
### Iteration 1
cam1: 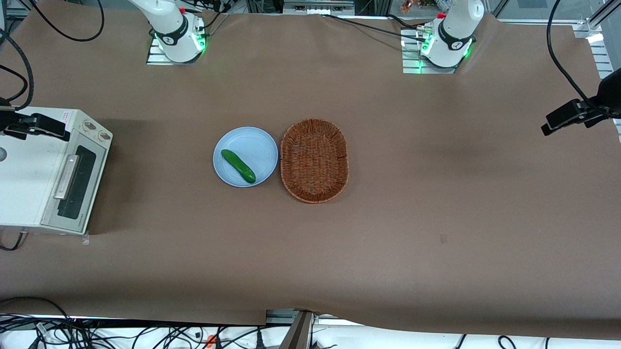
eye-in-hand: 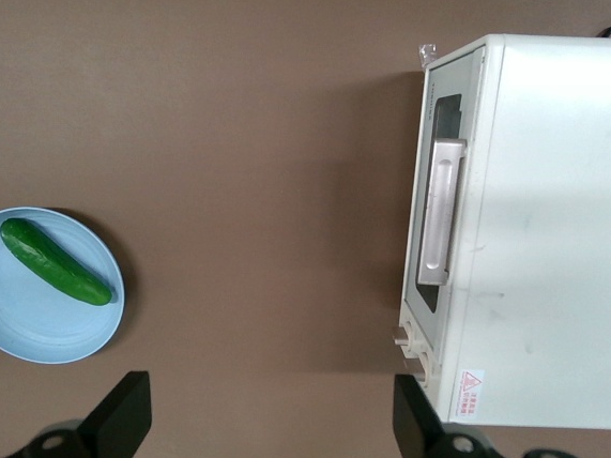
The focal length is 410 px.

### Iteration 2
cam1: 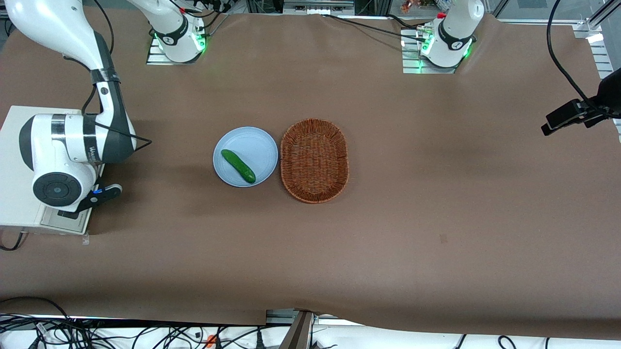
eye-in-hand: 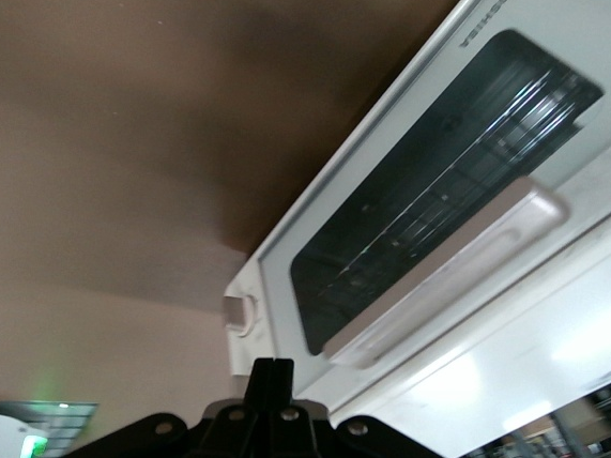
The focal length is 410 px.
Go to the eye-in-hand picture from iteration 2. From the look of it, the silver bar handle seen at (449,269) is 17.9 cm from the camera.
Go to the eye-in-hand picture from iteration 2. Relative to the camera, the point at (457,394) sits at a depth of 24.4 cm.
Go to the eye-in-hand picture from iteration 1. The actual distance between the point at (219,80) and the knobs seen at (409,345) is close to 40.2 cm.
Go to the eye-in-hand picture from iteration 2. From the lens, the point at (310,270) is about 33.6 cm away.
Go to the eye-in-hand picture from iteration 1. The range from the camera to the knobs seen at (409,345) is 50.1 cm.
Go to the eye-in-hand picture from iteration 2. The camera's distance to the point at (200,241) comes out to 39.8 cm.
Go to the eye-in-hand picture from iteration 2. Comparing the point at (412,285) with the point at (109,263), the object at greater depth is the point at (109,263).
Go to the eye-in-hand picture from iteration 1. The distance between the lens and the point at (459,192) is 35.7 cm.
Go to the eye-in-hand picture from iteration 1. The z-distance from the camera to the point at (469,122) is 34.8 cm.
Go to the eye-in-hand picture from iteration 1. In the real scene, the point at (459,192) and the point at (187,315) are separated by 41.4 cm, point to point.
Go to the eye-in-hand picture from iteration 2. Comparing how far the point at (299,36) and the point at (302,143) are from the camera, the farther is the point at (302,143).
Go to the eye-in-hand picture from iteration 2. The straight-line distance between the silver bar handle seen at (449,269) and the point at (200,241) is 27.4 cm.
